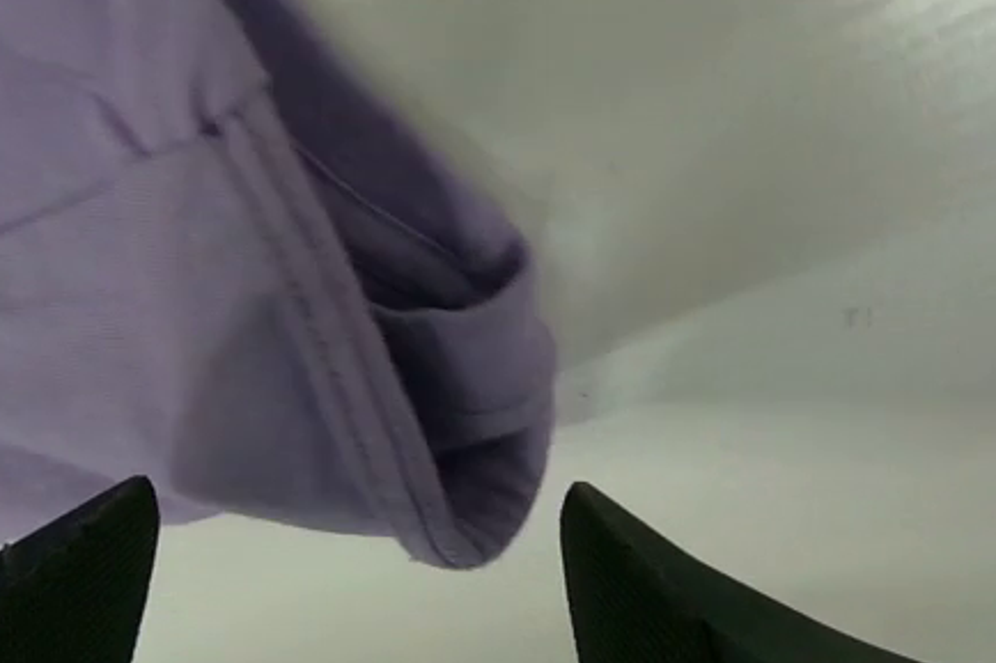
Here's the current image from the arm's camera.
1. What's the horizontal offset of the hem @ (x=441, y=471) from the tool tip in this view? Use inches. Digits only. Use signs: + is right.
0.6
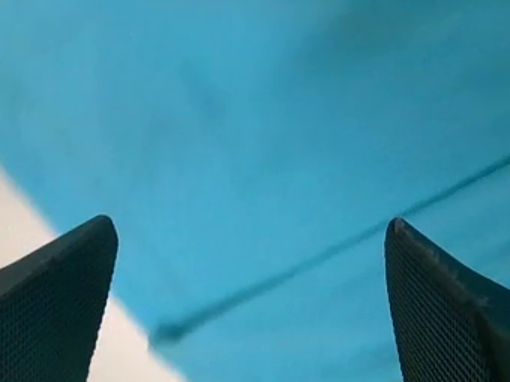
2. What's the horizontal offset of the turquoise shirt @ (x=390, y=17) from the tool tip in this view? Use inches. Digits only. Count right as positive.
2.0
